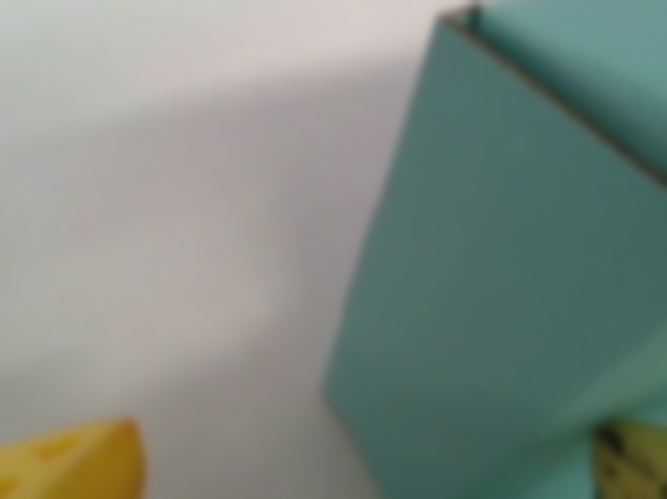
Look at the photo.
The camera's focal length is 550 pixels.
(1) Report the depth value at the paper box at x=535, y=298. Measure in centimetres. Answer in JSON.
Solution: {"answer_cm": 6.5}
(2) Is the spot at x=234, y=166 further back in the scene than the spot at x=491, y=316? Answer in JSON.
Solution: {"answer": true}
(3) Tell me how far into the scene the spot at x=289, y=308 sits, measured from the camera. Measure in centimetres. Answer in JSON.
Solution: {"answer_cm": 14.4}
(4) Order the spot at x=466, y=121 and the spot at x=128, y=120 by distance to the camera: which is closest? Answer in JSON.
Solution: {"answer": "spot at x=466, y=121"}
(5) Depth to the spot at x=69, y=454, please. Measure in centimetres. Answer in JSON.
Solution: {"answer_cm": 8.0}
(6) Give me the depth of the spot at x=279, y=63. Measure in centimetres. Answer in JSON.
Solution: {"answer_cm": 18.0}
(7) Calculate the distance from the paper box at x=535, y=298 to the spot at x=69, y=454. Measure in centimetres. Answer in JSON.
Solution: {"answer_cm": 6.7}
